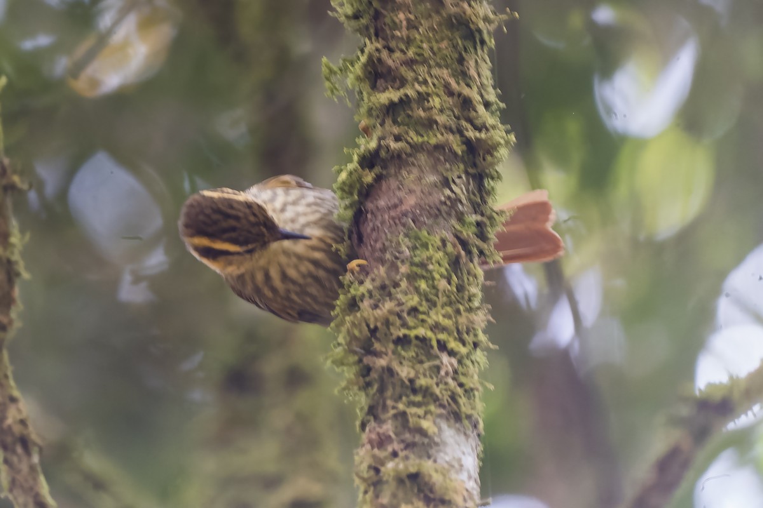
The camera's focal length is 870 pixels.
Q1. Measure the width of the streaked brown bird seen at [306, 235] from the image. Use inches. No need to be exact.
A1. 2 in.

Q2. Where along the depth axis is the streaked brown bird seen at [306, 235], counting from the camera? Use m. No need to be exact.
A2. 0.36 m.

